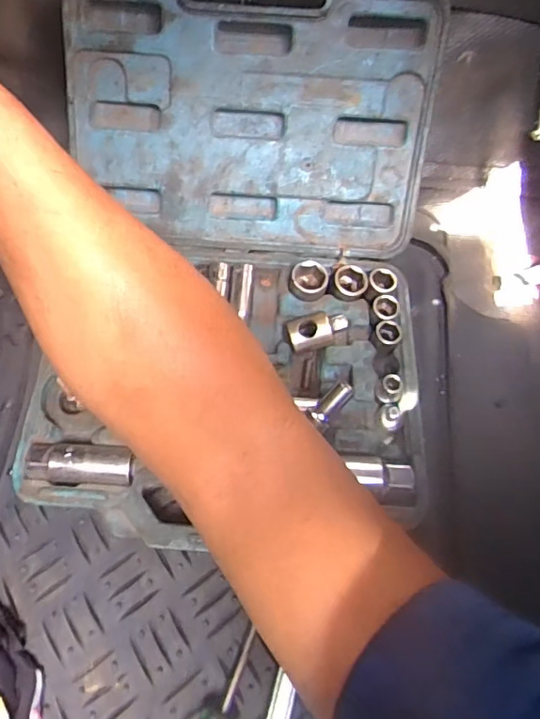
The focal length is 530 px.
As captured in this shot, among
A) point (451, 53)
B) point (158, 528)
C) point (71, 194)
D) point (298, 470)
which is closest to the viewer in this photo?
point (71, 194)

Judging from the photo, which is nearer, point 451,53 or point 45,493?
point 45,493

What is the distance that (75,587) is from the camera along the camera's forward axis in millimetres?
327

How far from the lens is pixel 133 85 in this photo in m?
0.329

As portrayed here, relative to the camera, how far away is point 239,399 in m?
0.249

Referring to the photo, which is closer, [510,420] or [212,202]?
[510,420]

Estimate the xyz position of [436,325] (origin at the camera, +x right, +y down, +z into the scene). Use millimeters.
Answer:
(119, -28, 386)

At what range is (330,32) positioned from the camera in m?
0.311

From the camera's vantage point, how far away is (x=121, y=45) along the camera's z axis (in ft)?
1.024

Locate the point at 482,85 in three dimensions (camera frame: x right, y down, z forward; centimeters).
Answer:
(16.0, -20.7, 37.5)

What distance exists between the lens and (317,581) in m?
0.221

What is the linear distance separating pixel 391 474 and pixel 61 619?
20.6 cm

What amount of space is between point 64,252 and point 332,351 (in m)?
0.196

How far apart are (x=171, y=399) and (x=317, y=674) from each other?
117 millimetres

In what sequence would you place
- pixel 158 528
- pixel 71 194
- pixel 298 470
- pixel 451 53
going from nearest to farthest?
pixel 71 194, pixel 298 470, pixel 158 528, pixel 451 53

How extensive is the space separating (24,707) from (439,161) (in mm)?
458

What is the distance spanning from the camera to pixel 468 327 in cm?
36.6

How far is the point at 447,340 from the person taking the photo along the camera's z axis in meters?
0.376

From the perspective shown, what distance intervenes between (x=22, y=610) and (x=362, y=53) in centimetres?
39.6

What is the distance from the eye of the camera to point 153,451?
0.261 m

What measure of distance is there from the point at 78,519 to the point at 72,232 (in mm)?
198

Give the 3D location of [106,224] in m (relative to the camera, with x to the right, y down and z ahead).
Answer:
(-0.073, -0.061, 0.224)

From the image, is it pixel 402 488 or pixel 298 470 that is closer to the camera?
pixel 298 470
